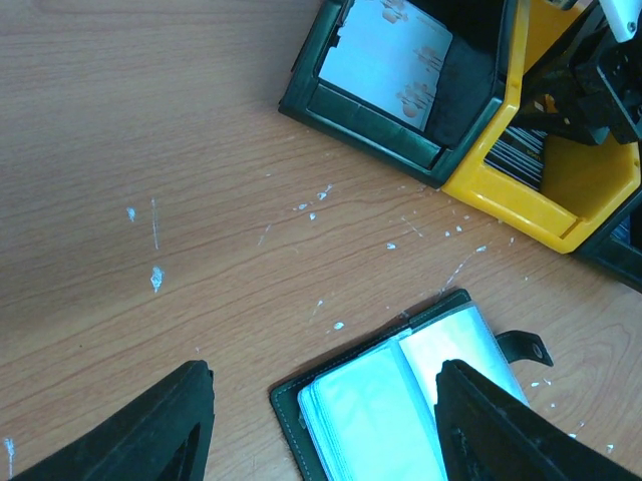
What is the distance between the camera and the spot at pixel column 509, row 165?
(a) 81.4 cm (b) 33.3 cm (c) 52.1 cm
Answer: b
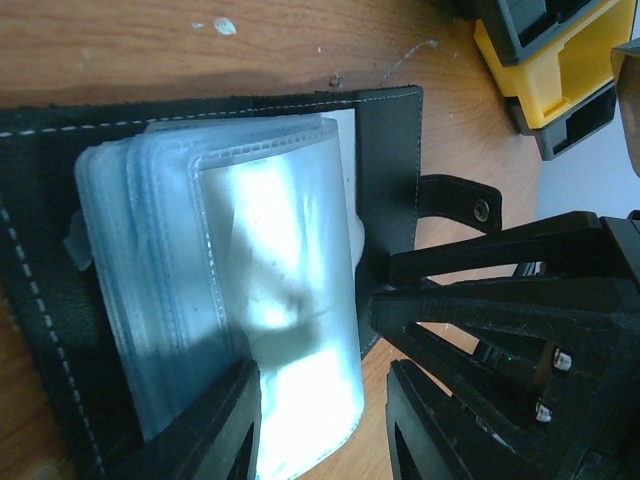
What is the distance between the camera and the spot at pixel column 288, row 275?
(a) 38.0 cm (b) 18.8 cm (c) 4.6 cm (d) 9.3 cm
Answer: d
